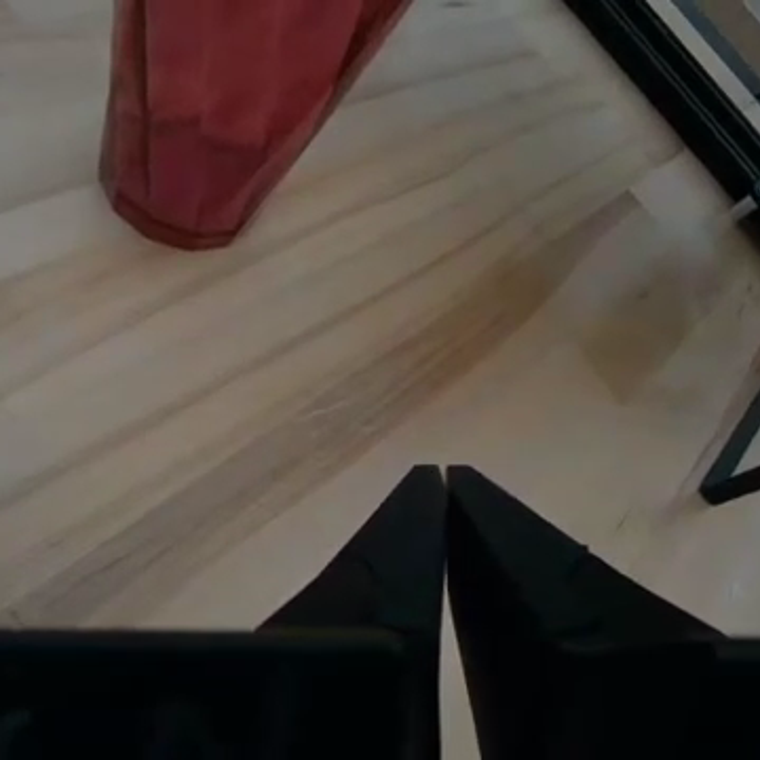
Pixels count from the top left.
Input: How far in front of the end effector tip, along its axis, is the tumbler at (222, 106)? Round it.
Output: 13 cm from the fingertips.
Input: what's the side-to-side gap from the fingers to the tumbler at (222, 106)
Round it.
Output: Approximately 6 cm left.
